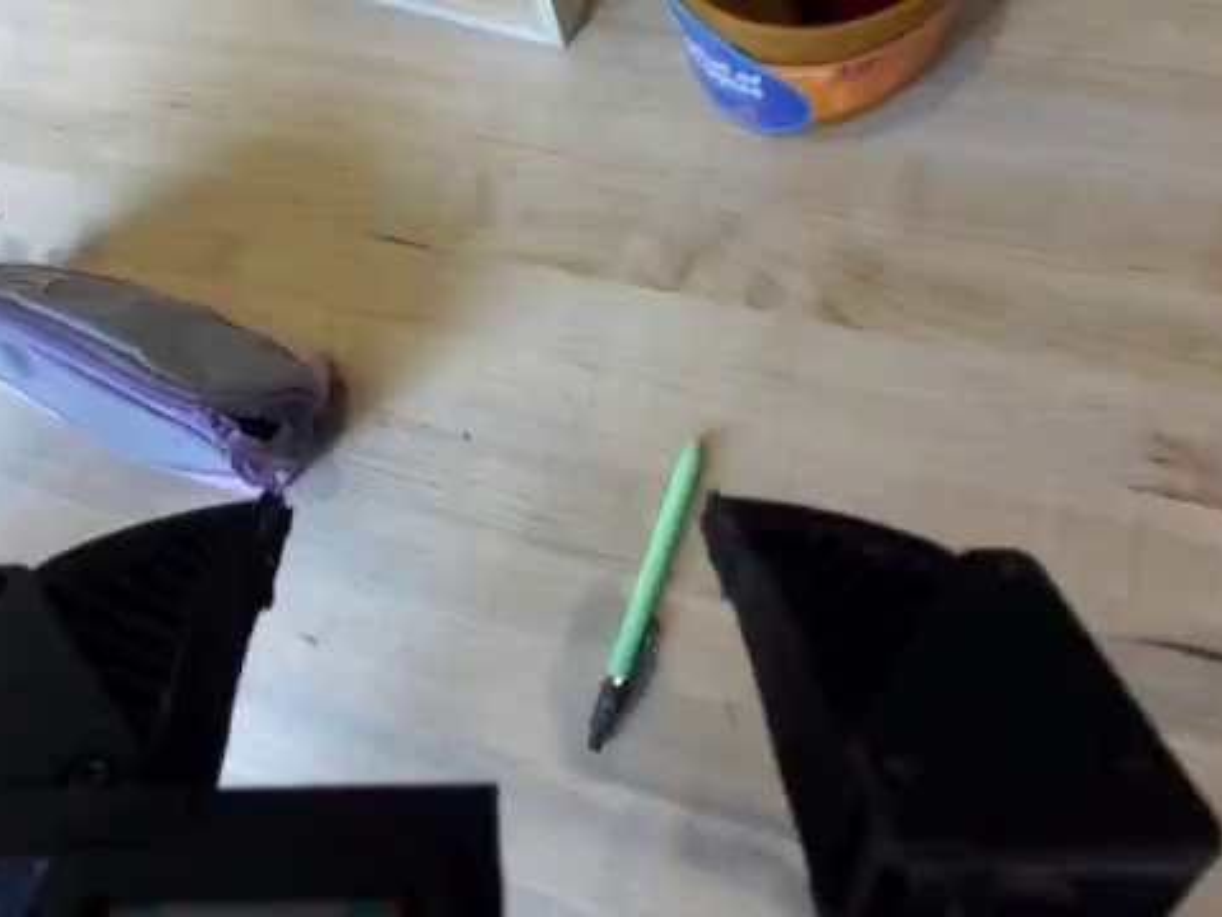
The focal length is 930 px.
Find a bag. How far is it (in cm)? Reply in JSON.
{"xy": [120, 370], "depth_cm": 41.4}
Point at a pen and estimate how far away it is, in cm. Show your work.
Pixel: (650, 587)
Opposite edges: (600, 750), (699, 442)
Size in pixels = sqrt((699 - 600)**2 + (750 - 442)**2) = 324 px
Real size ~ 14.7 cm
Distance from the camera = focal length * real size / size in pixels = 930 * 14.7 / 324 = 42.2 cm
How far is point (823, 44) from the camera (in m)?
0.375
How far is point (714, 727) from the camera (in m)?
0.413
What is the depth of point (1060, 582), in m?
0.390
